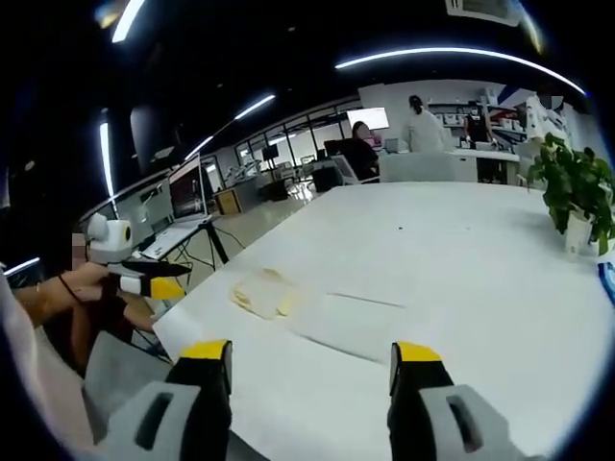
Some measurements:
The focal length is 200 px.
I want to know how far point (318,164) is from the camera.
approx. 4.418 metres

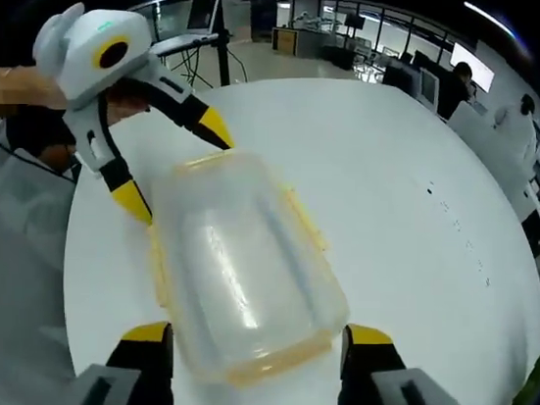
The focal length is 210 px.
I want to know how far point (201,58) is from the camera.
approx. 3.349 metres

